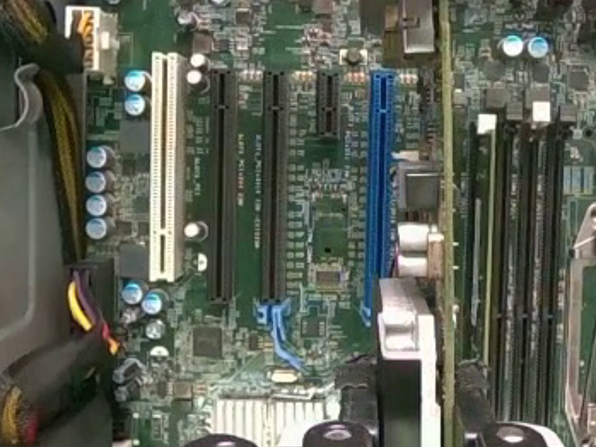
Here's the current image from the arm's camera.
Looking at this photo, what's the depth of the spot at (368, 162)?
26.2 centimeters.
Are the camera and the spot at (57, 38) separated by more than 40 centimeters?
No.
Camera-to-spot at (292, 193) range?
26.7 centimeters.
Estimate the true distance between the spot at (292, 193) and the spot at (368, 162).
3.2 centimeters.
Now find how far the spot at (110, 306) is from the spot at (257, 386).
6.5 centimeters.
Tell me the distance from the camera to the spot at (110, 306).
26.7 centimeters.
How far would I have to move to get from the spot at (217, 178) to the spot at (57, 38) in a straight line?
8.2 centimeters.
